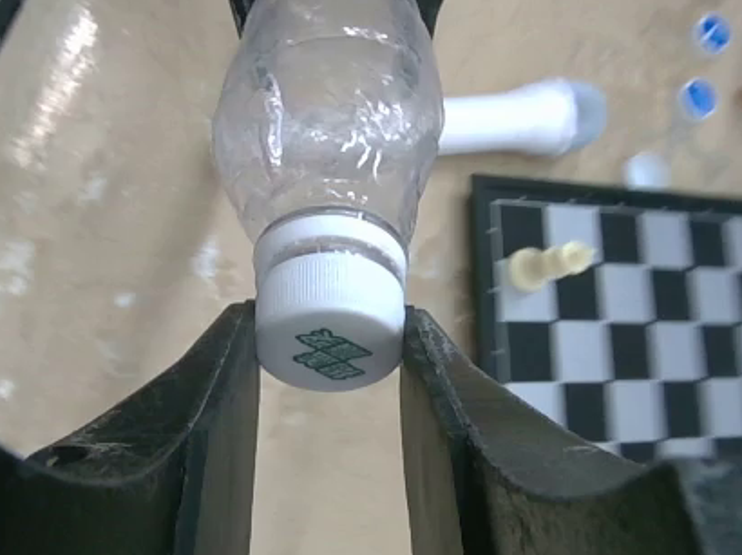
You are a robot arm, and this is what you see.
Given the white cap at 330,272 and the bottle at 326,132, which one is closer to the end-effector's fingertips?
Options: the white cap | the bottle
the white cap
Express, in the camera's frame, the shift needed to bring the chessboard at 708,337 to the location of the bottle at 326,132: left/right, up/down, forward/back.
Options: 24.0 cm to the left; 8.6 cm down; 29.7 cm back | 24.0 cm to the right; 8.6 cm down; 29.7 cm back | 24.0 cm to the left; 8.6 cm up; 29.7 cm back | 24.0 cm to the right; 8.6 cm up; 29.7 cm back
24.0 cm to the left; 8.6 cm up; 29.7 cm back
